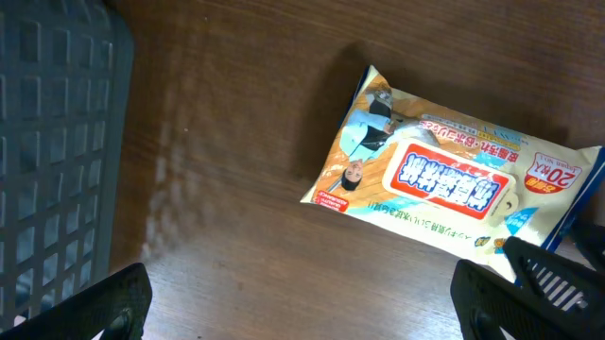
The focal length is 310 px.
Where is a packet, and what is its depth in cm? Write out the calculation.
Location: (455, 180)
Edges: (338, 131), (573, 220)
Size in the image = √((573 − 338)² + (220 − 131)²) = 251 px
Physical size ≈ 21.2 cm
Distance from the camera = focal length × physical size ÷ size in the image = 310 × 21.2 ÷ 251 = 26.2 cm
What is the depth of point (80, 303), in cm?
6.8
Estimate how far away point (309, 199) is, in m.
0.273
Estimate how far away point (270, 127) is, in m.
0.300
